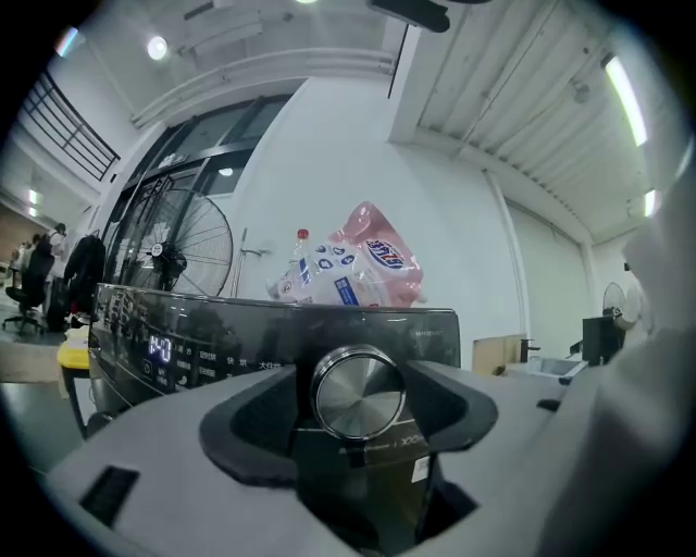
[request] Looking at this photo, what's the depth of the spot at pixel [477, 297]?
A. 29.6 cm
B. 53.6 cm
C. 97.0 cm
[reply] C. 97.0 cm
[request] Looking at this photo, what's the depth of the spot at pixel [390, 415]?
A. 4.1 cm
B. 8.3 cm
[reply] B. 8.3 cm
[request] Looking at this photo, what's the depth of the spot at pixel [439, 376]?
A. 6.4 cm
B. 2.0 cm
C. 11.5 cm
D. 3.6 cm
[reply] A. 6.4 cm
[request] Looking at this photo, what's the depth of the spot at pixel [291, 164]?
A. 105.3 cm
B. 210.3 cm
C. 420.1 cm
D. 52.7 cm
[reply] A. 105.3 cm
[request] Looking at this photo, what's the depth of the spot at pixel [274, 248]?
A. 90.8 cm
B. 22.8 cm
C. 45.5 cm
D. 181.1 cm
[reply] A. 90.8 cm
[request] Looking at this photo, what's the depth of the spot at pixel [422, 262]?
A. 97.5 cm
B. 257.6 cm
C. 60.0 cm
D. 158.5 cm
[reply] A. 97.5 cm
